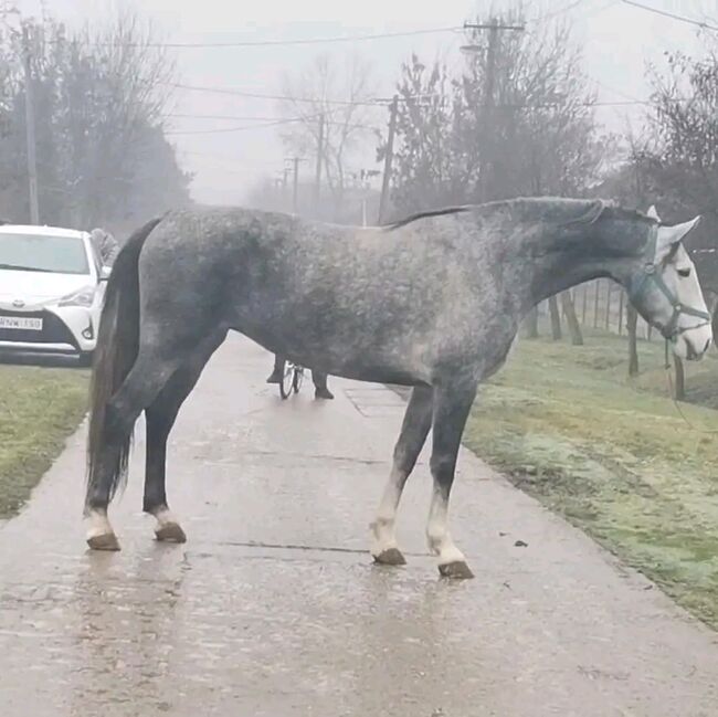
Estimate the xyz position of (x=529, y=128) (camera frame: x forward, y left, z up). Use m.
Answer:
(35.94, -4.43, 5.97)

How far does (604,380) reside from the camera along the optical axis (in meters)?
26.6

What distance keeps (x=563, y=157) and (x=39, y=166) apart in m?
22.7

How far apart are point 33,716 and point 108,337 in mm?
2921

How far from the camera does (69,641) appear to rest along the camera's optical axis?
16.9 feet

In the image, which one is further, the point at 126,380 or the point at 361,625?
the point at 126,380

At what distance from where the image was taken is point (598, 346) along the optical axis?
1428 inches

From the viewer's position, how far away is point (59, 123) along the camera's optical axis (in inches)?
2202

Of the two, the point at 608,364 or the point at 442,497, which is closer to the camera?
the point at 442,497

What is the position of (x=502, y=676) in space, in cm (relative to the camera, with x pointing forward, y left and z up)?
(512, -53, -118)

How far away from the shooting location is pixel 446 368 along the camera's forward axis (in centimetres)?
662

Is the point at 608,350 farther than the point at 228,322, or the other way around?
the point at 608,350

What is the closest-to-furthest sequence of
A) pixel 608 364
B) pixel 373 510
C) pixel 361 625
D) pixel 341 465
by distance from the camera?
1. pixel 361 625
2. pixel 373 510
3. pixel 341 465
4. pixel 608 364

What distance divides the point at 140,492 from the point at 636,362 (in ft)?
71.7

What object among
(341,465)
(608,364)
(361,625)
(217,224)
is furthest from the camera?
(608,364)

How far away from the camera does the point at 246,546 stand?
7.02 metres

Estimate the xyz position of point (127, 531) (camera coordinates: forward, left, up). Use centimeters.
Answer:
(714, 119, -89)

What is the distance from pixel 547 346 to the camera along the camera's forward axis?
35.8 meters

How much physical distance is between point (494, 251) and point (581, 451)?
190 inches

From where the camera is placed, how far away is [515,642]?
5598mm

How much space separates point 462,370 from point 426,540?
1.03m

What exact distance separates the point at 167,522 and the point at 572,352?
27322mm

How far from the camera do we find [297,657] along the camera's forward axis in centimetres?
518
